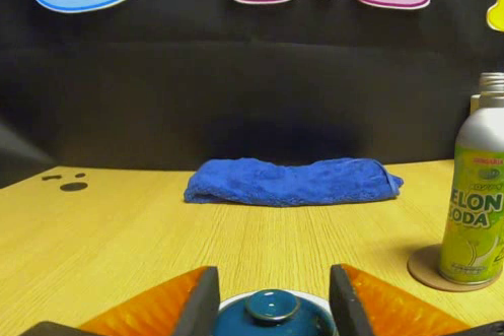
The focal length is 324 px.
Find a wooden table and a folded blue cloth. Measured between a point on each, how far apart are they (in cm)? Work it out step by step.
Wooden table: at (34, 257), depth ≈ 24.5 cm
Folded blue cloth: at (290, 183), depth ≈ 47.9 cm
Gap in the image plane ≈ 28.2 cm
Depth gap = 47.9 − 24.5 = 23.4 cm
Total distance = √(gap in the image plane² + depth gap²) = √(28.2² + 23.4²) = 36.6 cm
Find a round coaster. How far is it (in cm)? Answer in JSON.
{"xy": [422, 270], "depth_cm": 23.6}
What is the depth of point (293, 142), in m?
0.576
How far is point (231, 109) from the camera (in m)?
0.556
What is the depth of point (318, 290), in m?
0.231
